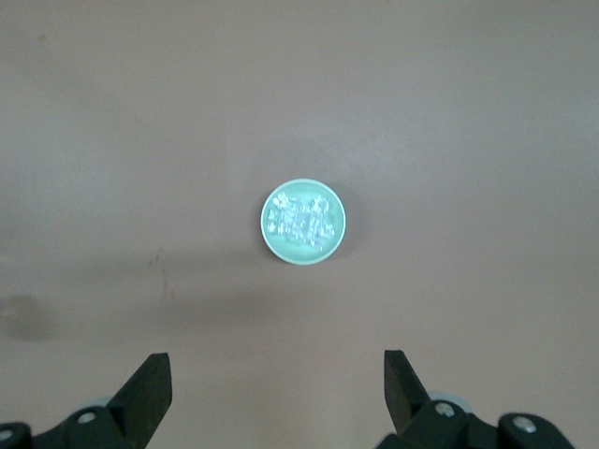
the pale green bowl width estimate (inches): 5
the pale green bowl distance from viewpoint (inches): 24
